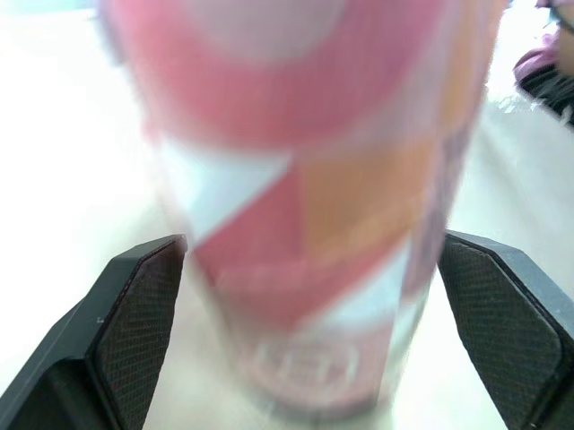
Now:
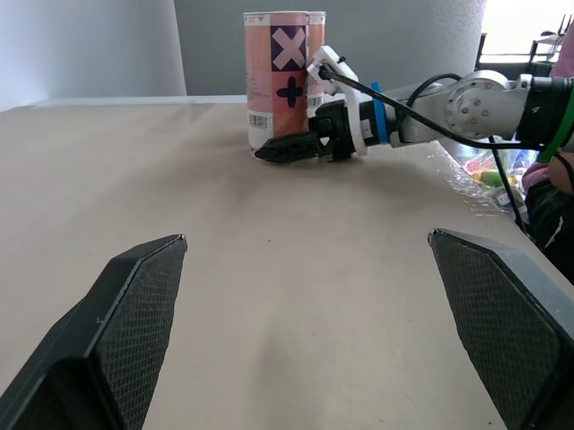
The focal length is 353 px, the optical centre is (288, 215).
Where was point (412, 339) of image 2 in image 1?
hidden
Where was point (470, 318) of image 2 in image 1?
on the gripper
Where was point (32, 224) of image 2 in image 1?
out of view
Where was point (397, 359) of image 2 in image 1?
hidden
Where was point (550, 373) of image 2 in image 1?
on the gripper
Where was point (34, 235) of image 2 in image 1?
out of view
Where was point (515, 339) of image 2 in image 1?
on the gripper
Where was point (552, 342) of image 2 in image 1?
on the gripper
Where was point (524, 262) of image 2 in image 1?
on the gripper
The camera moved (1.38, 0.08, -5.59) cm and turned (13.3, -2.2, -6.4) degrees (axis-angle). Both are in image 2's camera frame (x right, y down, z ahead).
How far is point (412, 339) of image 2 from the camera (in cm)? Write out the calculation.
Match in image 1: hidden, so can't triangulate
Depth ≈ 18.4 cm
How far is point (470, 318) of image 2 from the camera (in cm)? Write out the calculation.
Match in image 1: it moves with the camera, so can't triangulate
Depth ≈ 8.2 cm
